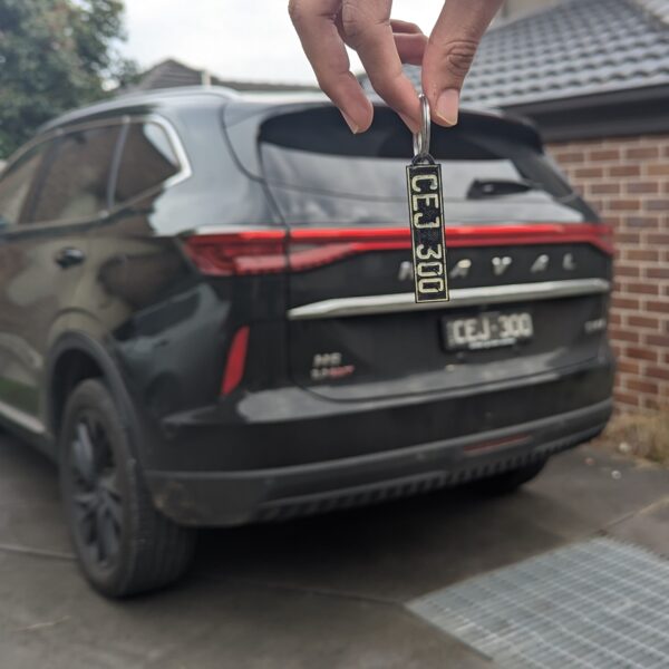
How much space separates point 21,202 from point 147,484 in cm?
195

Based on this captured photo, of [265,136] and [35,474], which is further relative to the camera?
[35,474]

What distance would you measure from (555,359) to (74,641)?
6.43 ft

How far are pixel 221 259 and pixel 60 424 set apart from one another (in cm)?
139

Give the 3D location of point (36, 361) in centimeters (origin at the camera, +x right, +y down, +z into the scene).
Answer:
(-125, 11, 371)

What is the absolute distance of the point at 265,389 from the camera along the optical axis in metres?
2.64

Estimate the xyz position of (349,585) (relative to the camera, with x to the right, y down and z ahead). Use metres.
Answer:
(0.06, 0.94, 3.30)

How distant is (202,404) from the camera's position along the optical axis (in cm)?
266

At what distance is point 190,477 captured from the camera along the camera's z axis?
271cm

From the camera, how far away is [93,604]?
3180mm

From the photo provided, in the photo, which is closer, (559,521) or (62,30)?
(559,521)

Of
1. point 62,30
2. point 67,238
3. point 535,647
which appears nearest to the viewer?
point 535,647

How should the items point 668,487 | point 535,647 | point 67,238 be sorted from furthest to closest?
point 668,487 → point 67,238 → point 535,647

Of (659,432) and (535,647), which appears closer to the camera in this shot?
(535,647)

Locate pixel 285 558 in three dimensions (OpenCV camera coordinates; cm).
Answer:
(-20, 90, 357)

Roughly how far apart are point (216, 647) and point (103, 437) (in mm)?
840

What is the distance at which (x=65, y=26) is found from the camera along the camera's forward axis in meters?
20.5

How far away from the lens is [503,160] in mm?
3420

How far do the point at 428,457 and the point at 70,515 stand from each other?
57.4 inches

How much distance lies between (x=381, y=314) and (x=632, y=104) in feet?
10.7

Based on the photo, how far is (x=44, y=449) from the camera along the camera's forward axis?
3787mm

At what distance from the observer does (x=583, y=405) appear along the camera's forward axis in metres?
3.41

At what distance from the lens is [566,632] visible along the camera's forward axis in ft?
9.62
